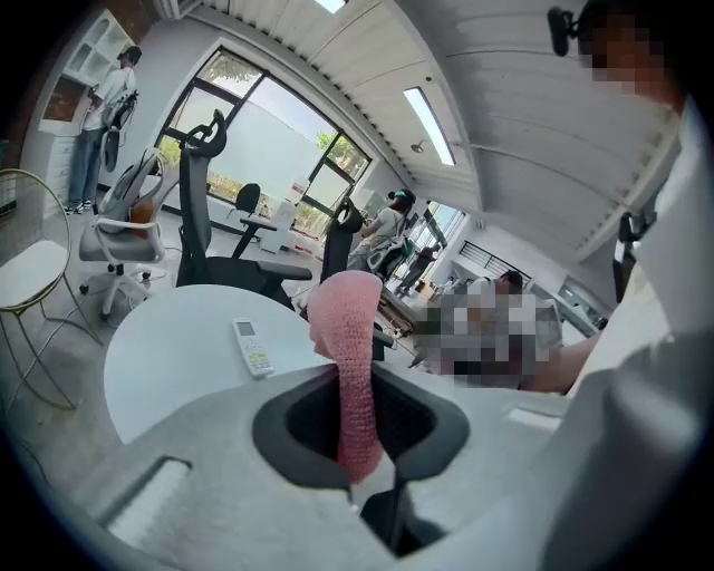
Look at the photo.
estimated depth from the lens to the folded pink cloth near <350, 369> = 0.09 metres
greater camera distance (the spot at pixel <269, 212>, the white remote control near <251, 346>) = the spot at pixel <269, 212>
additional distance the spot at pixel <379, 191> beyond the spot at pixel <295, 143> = 1.12 metres
